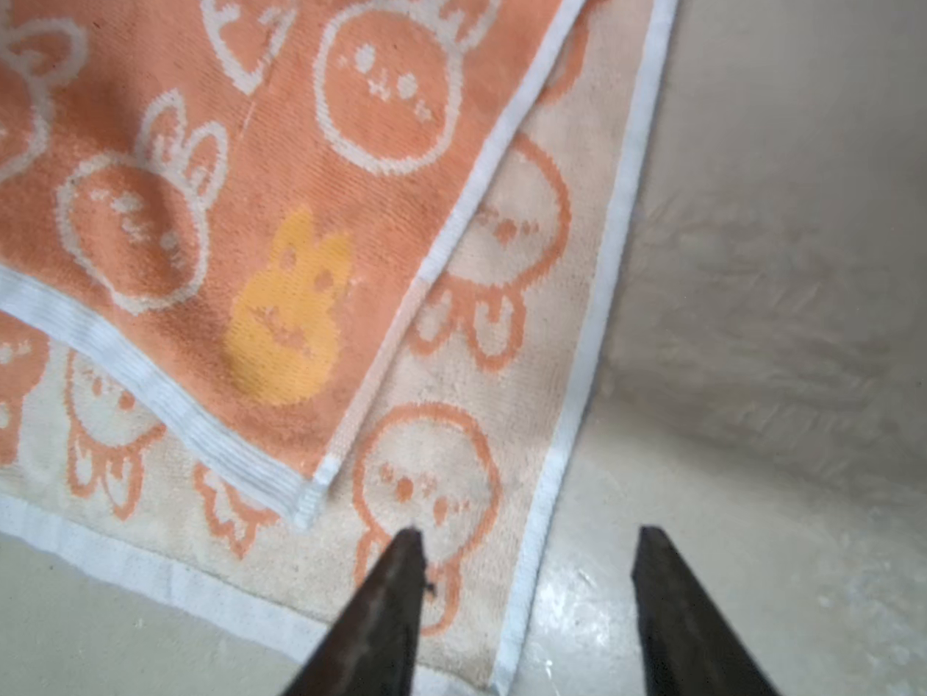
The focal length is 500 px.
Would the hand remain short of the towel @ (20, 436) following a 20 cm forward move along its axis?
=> No
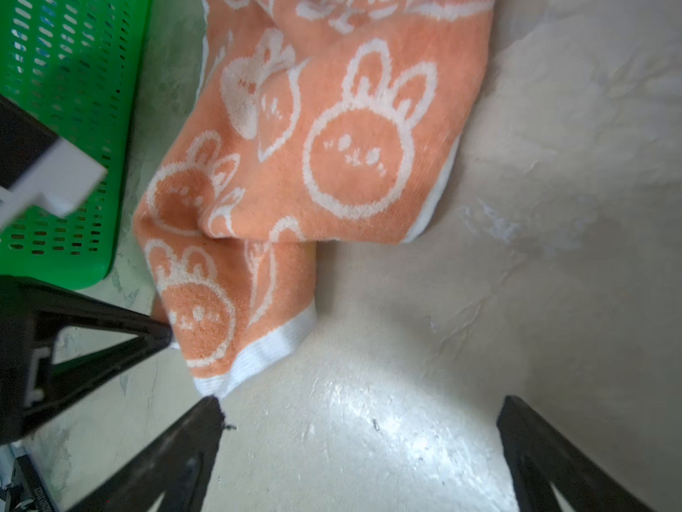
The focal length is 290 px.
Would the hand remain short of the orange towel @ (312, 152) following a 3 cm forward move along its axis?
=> Yes
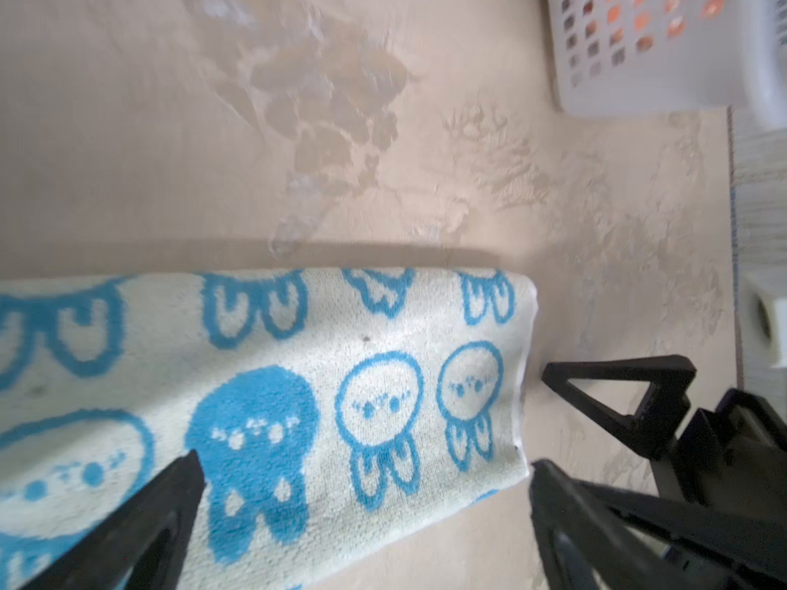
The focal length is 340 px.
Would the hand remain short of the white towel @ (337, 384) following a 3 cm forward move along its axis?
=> Yes
